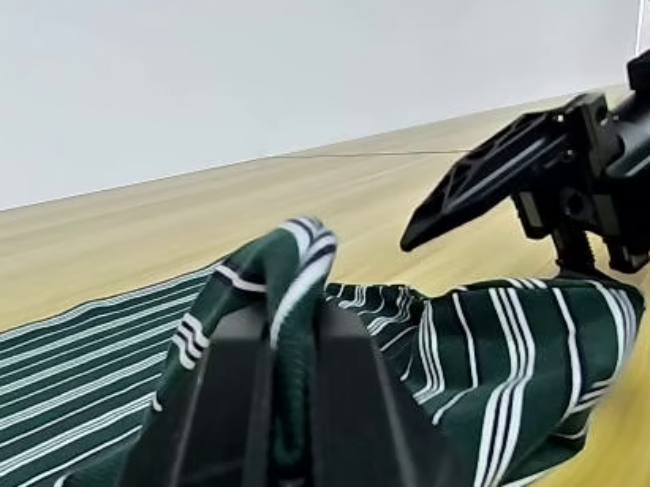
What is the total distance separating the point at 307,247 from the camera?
0.090 m

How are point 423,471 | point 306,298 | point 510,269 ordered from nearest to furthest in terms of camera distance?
point 423,471 < point 306,298 < point 510,269

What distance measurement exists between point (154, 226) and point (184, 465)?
0.531m

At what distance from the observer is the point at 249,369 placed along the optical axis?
0.222 ft

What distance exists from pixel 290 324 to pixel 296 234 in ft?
0.068

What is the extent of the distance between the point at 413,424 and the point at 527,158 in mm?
181

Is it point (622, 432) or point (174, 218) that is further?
point (174, 218)

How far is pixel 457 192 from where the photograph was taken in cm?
21.2

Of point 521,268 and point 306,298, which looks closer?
point 306,298

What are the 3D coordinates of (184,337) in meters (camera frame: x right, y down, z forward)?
(-0.033, 0.022, 0.107)

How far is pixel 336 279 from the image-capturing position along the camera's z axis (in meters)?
0.376

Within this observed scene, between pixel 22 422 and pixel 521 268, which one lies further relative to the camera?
pixel 521 268

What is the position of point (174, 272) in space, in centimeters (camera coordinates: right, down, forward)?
(-13.4, 2.6, 41.3)

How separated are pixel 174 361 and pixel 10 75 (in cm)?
76.5

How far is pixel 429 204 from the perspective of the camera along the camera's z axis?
0.214m

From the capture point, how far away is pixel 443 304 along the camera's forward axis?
25.2 cm

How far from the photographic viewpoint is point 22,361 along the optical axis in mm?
268

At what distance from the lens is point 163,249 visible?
1.569 feet

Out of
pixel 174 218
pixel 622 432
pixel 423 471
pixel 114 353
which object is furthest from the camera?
pixel 174 218

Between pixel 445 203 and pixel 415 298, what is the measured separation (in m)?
0.081

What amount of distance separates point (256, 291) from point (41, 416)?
192 millimetres

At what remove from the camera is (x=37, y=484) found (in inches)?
6.92

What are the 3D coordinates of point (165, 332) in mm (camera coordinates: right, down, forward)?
(-102, 57, 296)
